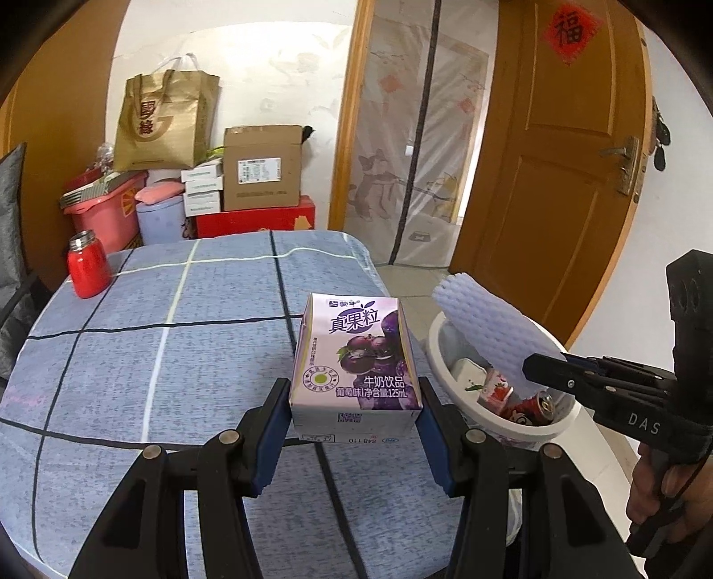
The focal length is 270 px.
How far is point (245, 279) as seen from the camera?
38.8 centimetres

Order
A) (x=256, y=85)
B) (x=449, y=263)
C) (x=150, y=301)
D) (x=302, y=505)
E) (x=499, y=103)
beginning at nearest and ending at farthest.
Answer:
(x=302, y=505), (x=150, y=301), (x=256, y=85), (x=499, y=103), (x=449, y=263)

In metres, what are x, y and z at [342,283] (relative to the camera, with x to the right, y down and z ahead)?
(-0.016, -0.040, 0.394)

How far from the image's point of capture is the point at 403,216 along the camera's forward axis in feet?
4.655

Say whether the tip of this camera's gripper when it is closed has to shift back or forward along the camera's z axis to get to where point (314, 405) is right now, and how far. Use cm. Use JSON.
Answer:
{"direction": "back", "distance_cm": 3.4}

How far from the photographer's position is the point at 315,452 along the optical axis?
0.196 metres

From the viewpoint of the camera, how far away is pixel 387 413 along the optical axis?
99 mm

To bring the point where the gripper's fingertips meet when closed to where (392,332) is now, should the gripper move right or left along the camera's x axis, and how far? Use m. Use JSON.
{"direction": "right", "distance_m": 0.019}

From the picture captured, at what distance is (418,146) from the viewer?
117.6 centimetres

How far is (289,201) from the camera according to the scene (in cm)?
81.2

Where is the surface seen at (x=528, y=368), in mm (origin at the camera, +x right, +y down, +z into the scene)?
(115, 38, 152)

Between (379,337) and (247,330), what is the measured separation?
0.221 m

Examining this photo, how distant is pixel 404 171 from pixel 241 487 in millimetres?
1443

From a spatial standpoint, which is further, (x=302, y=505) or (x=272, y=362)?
(x=272, y=362)

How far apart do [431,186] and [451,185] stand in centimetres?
13.1

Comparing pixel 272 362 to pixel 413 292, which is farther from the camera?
pixel 413 292

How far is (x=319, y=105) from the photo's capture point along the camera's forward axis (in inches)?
30.06

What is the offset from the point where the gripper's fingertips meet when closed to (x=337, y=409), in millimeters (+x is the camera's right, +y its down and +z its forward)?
(-6, 2, -33)

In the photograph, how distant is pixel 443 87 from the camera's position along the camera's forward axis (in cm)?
98.1

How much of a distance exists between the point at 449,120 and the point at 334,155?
0.732 metres

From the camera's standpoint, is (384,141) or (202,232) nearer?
(202,232)

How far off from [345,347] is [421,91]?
1430 mm

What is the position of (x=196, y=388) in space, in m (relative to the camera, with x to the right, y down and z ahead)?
(-0.152, 0.075, 0.226)

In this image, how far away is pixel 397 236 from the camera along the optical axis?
1496 mm

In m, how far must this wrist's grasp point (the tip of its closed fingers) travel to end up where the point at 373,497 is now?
0.111

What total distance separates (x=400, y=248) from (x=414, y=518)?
1.502 m

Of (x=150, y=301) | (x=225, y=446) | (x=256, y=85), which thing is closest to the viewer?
(x=225, y=446)
